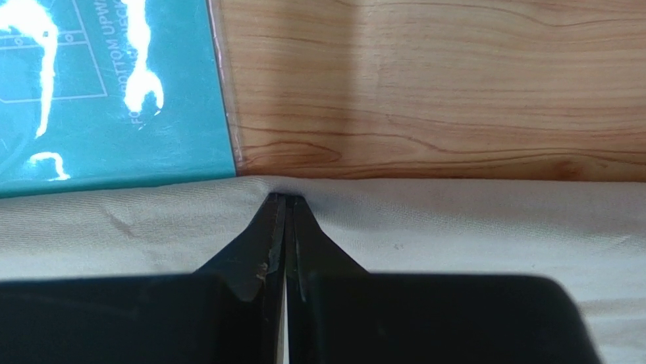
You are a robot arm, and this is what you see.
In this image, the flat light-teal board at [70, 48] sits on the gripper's left.
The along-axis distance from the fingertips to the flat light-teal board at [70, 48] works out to 0.014 m.
